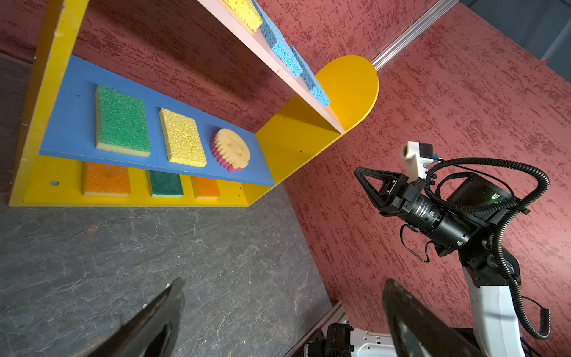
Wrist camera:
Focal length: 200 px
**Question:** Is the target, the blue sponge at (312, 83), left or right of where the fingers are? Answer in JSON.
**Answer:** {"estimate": "right"}

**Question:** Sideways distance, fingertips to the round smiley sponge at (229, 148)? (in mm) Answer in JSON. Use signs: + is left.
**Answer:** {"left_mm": 126}

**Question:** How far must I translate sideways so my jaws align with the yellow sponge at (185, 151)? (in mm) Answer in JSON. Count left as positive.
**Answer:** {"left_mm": 194}

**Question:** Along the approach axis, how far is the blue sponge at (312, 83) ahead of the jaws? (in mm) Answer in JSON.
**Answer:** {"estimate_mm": 359}

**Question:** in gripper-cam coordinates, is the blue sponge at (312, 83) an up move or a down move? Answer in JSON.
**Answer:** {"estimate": "up"}

